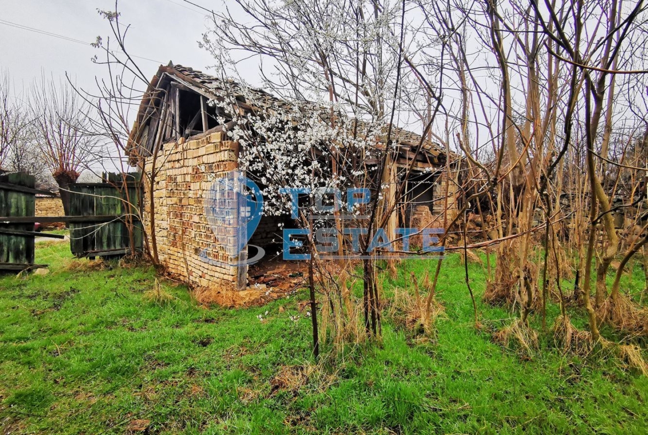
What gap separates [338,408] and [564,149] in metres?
2.26

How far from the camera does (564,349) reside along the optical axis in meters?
2.40

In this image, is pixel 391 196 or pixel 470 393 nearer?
pixel 470 393

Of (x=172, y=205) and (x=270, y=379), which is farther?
(x=172, y=205)

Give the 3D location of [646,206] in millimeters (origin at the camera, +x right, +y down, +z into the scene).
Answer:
(6911, -238, 6125)

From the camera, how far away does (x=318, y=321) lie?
271 cm

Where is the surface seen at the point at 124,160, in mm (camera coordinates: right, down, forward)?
(-4080, -1166, 5832)

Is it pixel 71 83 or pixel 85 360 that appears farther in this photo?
pixel 71 83

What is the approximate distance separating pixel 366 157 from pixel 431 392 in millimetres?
2497

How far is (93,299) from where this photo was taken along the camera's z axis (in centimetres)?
401

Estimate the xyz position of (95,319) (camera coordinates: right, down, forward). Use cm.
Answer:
(-268, 119, 334)

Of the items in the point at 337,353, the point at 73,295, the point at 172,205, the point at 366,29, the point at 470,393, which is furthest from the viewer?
the point at 172,205

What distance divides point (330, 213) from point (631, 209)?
4.48 metres

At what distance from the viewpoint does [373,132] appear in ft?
9.80

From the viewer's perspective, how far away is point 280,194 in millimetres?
2721

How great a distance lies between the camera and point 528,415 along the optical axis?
1.80 m

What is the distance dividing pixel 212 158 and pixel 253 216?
109cm

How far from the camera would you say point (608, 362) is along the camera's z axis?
7.38 feet

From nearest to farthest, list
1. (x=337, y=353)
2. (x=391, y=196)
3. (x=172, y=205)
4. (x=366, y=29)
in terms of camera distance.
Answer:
1. (x=337, y=353)
2. (x=366, y=29)
3. (x=391, y=196)
4. (x=172, y=205)

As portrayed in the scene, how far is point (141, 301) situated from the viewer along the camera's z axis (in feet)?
12.8

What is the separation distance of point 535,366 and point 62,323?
4.75 metres

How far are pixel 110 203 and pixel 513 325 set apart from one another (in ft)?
24.4

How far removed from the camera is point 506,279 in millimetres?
3457
